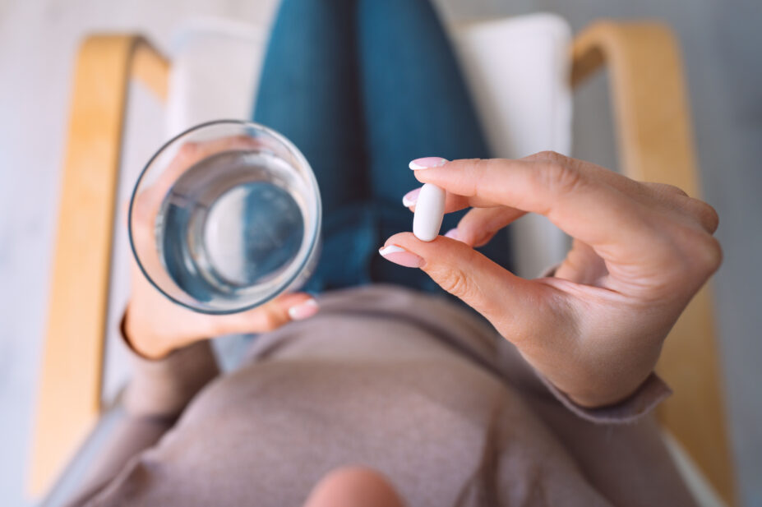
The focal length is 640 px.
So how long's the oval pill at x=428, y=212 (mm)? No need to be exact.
17 millimeters
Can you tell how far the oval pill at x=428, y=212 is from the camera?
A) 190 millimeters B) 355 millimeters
A
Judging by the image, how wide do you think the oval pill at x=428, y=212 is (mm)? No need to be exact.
9 millimeters
